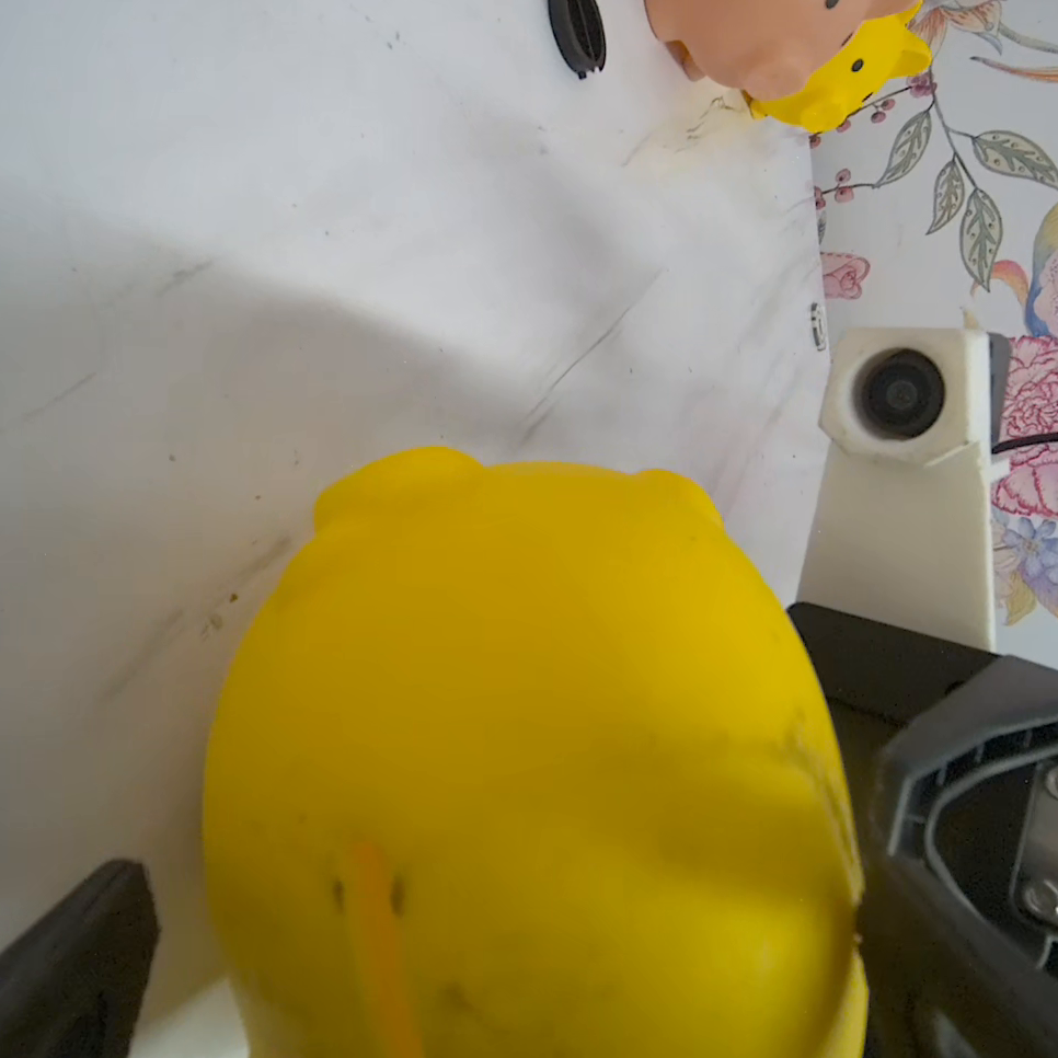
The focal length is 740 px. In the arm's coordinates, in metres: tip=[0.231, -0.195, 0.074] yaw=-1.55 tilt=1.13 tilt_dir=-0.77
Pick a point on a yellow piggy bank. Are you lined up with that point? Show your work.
Yellow piggy bank: at (536, 871)
Going straight down, the gripper lands at: (208, 840)
Error right in the picture ≈ -0.011 m (measured in the arm's xy plane; from this camera angle, the point appears right of the landing spot)
Error up in the picture ≈ 0.007 m (measured in the arm's xy plane; from this camera angle, the point appears below the landing spot)
Picture right, in the arm's axes = (cos(yaw), sin(yaw)) = (cos(-1.55), sin(-1.55)) = (0.021, -1.000)
Picture up, in the arm's axes = (-sin(yaw), cos(yaw)) = (1.000, 0.021)
Move = error right * picture right + error up * picture up = -0.011 * (0.021, -1.000) + 0.007 * (1.000, 0.021) = (0.007, 0.011) m
Target = tip + move = (0.231, -0.195) + (0.007, 0.011) = (0.238, -0.184) m
Distance to move = sqrt(0.007^2 + 0.011^2) = 0.013 m
Lined up (within 0.02 m)? 0.013 < 0.02, so yes
